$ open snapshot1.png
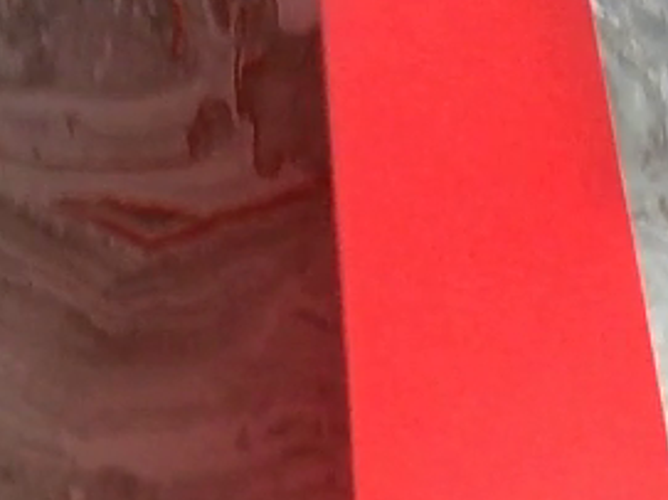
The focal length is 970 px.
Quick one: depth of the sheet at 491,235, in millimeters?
184
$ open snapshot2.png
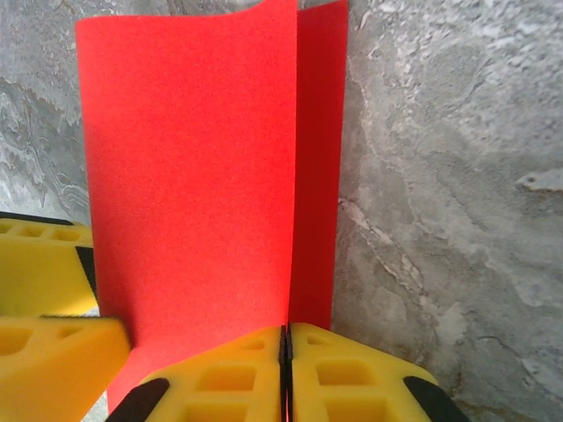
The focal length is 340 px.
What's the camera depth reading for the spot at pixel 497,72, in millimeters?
62
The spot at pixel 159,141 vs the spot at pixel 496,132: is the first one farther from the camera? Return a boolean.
true
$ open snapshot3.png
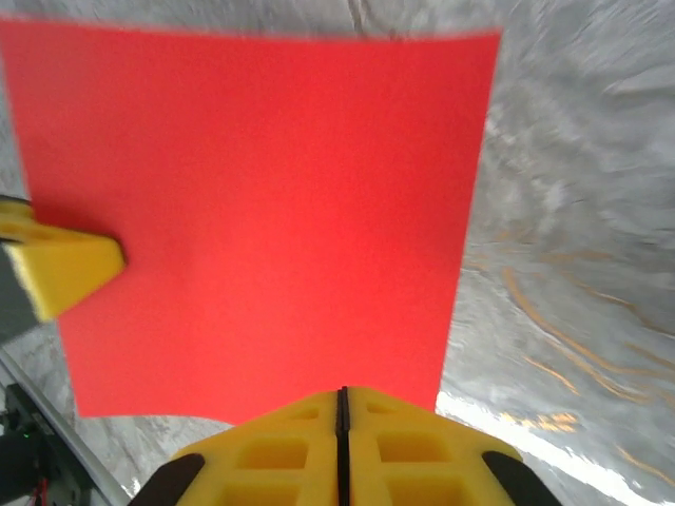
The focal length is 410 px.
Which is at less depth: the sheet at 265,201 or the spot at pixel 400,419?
spot at pixel 400,419
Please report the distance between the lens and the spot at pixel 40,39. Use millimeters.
152
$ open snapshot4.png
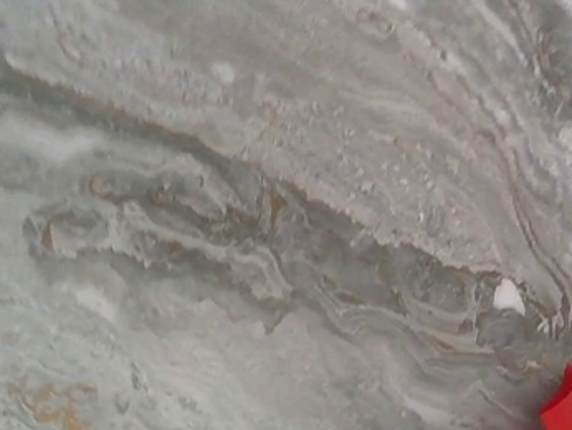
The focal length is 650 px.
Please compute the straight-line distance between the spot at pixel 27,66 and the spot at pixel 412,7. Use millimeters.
201
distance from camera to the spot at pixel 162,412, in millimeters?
246
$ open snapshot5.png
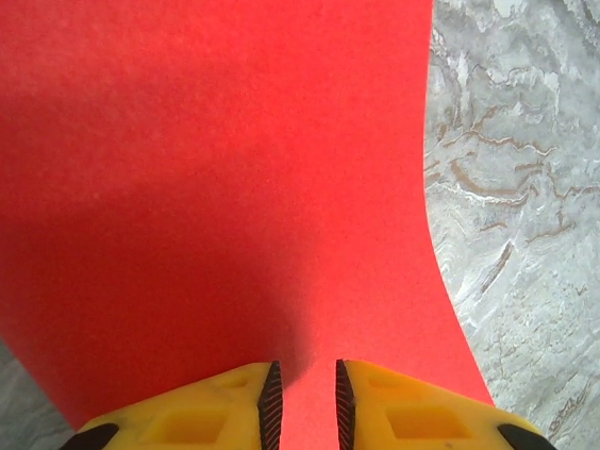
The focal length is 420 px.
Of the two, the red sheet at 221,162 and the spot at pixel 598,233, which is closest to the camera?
red sheet at 221,162
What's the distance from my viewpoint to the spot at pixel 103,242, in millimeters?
68
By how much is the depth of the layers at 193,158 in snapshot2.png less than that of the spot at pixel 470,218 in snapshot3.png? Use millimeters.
43
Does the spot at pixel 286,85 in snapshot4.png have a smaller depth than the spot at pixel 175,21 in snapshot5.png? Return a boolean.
false
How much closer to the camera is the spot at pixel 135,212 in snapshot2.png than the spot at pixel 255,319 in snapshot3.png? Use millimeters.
80
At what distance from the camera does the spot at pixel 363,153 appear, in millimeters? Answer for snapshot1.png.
164
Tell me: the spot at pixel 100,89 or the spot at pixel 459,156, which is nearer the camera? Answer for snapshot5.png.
spot at pixel 100,89
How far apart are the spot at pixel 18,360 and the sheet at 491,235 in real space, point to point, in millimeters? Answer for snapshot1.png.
94
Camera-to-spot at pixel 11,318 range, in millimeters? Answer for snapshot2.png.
93
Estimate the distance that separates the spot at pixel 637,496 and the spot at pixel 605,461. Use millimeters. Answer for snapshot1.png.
16
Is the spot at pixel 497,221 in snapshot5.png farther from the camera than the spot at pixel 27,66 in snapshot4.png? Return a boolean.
false
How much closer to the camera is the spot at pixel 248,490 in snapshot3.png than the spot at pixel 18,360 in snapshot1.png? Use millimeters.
66
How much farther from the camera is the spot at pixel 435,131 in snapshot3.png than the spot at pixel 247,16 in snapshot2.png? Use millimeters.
61
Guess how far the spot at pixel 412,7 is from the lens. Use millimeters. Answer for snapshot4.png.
359
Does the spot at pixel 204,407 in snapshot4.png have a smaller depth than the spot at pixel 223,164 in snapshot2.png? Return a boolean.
false
